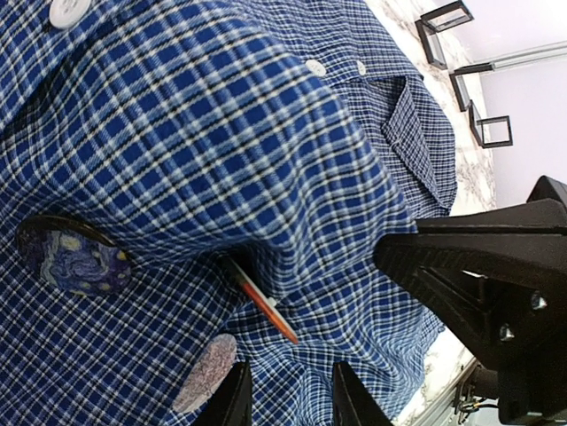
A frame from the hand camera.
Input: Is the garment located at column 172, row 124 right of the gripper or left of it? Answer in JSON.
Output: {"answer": "left"}
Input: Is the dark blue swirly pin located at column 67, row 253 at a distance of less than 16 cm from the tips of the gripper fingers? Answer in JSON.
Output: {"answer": true}
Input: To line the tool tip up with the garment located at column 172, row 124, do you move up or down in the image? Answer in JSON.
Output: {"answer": "up"}
